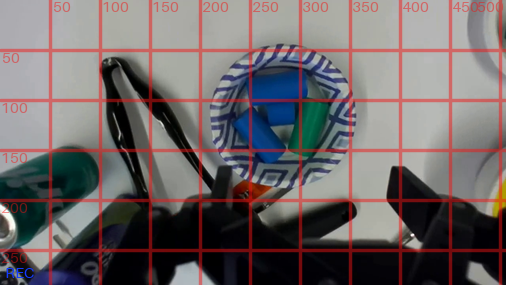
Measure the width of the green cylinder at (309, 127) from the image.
I'd say 31mm.
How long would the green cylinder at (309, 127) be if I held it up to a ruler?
Around 61mm long.
